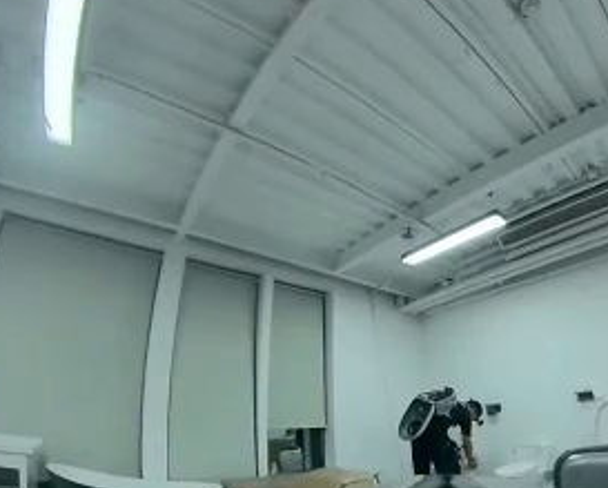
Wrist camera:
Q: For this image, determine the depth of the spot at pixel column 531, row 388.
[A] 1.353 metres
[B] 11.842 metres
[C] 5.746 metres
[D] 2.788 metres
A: D
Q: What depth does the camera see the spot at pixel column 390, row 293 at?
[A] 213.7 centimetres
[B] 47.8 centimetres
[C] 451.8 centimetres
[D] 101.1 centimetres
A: C
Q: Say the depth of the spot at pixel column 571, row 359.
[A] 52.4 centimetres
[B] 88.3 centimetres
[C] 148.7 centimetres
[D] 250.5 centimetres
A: D
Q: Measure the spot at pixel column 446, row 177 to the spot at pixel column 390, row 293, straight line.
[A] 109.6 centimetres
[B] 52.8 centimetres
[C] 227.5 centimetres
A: C
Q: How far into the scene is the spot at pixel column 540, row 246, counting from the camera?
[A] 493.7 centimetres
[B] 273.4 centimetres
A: B
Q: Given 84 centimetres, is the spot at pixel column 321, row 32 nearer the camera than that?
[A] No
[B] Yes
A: A
